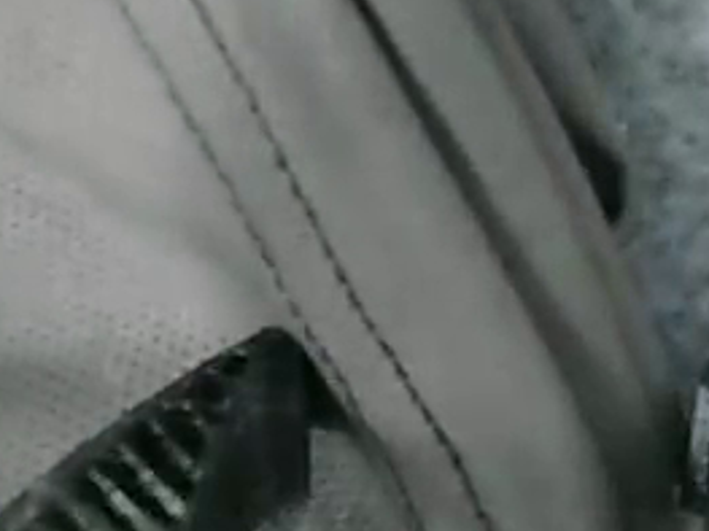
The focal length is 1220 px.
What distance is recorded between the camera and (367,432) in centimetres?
12.9

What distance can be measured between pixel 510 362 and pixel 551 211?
0.015 meters

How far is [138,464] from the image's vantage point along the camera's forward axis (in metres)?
0.111

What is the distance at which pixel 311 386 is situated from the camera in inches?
5.11

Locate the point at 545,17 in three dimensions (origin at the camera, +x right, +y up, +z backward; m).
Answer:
(0.018, 0.023, -0.114)

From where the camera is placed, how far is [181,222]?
12.9 cm

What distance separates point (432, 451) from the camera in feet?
0.414

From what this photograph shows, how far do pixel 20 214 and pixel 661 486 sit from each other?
75mm

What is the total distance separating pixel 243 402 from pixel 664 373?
42 millimetres

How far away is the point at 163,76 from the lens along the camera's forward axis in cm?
12.3

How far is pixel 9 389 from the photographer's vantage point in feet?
0.467

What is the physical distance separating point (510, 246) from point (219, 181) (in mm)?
31

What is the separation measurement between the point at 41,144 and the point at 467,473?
57 millimetres

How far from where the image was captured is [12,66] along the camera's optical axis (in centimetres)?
12.8

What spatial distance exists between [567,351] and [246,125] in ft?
0.126

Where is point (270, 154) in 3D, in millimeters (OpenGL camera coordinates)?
(-8, 11, -121)

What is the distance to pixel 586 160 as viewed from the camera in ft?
0.385

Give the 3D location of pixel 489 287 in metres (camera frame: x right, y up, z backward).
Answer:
(0.013, -0.002, -0.115)
